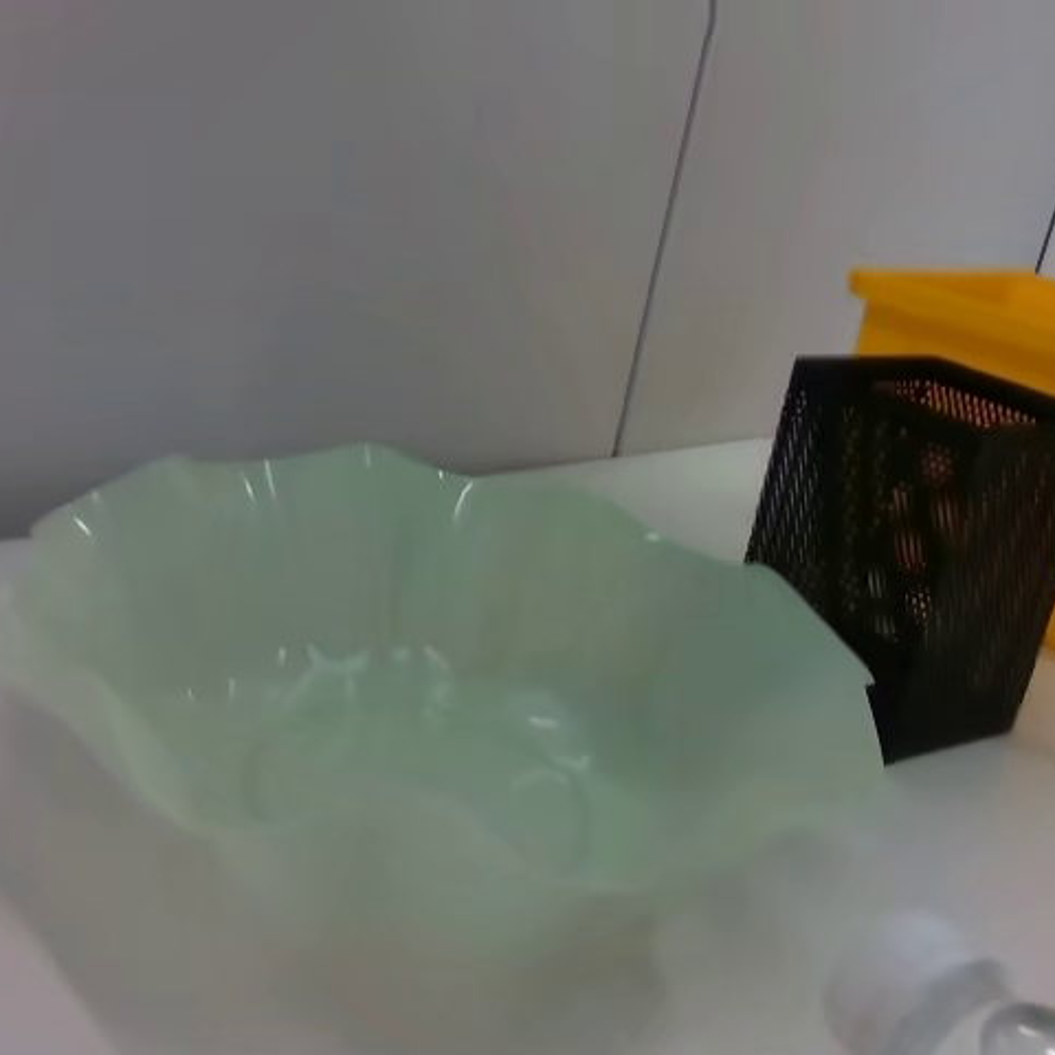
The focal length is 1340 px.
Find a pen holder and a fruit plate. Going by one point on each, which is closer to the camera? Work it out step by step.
Pen holder: pixel (924, 552), depth ~ 39.8 cm
Fruit plate: pixel (102, 572), depth ~ 35.3 cm
Depths: 35.3 < 39.8
Closer: fruit plate
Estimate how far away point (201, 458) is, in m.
0.518
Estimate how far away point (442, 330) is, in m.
0.573
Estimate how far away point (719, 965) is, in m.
0.314
